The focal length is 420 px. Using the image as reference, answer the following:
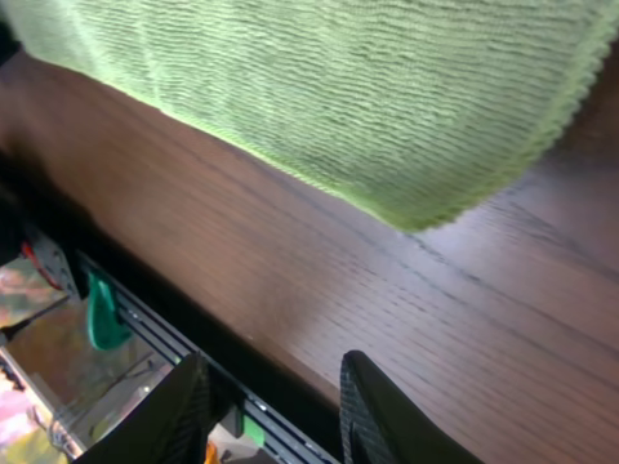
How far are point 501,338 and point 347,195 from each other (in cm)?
6.8

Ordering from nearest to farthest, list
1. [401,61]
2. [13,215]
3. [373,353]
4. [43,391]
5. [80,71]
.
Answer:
1. [401,61]
2. [373,353]
3. [80,71]
4. [13,215]
5. [43,391]

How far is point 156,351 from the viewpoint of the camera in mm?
305

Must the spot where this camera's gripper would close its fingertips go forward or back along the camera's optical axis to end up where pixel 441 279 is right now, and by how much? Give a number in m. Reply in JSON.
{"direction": "forward", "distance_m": 0.049}

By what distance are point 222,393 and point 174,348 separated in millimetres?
49

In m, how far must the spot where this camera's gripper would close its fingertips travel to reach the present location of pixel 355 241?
0.075

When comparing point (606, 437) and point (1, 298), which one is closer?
point (606, 437)

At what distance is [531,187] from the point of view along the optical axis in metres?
0.112

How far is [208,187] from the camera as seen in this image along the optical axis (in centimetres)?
19.5

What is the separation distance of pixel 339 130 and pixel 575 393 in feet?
0.358

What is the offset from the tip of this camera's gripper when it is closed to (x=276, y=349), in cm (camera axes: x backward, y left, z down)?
(-13.9, 0.9, 3.2)

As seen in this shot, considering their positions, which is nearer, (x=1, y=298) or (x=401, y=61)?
(x=401, y=61)

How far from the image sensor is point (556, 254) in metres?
0.118

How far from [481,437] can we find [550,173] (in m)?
0.114

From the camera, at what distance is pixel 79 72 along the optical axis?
0.695ft

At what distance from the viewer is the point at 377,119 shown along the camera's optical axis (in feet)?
0.416

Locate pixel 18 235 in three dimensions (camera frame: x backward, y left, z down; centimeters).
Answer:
(-33.1, 24.7, 0.3)

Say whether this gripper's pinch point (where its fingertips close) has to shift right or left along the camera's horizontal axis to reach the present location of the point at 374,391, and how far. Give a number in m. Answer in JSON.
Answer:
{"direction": "right", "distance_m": 0.020}

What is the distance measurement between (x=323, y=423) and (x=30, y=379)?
138.5cm

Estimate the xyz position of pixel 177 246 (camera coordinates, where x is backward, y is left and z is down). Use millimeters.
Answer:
(-243, 79, 9)

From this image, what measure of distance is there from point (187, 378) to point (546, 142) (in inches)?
3.74

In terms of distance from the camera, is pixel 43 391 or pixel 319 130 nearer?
pixel 319 130

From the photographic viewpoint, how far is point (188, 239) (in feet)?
0.756

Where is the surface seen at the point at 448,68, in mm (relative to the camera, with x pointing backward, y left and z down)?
(-109, -35, -41)

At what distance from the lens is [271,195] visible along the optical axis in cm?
17.2

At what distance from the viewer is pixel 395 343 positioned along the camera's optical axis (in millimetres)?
172

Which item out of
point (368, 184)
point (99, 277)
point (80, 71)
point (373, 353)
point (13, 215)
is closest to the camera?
point (368, 184)
